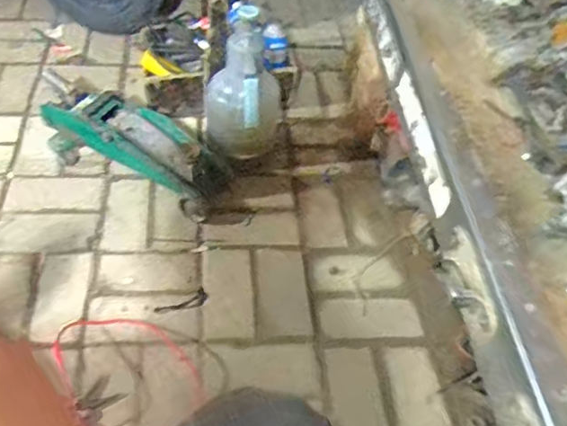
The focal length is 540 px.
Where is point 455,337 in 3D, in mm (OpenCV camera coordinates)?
(288, 211, 937)

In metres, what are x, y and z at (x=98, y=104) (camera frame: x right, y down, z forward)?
(-0.368, -0.215, 1.067)

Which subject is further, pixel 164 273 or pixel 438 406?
pixel 164 273

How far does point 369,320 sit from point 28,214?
687mm

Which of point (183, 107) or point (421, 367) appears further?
point (183, 107)

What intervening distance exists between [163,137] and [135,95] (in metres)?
0.213

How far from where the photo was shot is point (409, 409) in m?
0.847

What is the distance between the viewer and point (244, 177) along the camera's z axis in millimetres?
1134

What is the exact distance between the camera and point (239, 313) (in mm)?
946

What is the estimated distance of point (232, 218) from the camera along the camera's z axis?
3.505 ft

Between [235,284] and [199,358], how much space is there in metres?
0.155

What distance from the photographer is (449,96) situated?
0.894m

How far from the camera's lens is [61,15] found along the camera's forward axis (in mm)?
1570

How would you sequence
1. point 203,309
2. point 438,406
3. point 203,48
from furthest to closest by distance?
point 203,48 → point 203,309 → point 438,406

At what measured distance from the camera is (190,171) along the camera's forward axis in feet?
3.414

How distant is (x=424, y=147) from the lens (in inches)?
35.07

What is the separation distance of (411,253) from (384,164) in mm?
202

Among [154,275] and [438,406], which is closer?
[438,406]

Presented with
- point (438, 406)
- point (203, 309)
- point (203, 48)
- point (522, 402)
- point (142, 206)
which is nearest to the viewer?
point (522, 402)

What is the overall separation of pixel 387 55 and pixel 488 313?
0.573m

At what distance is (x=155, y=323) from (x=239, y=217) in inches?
11.08

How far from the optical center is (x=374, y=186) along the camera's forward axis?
1.130 meters

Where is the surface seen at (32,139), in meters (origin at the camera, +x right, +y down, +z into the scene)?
(-0.538, -0.157, 1.135)
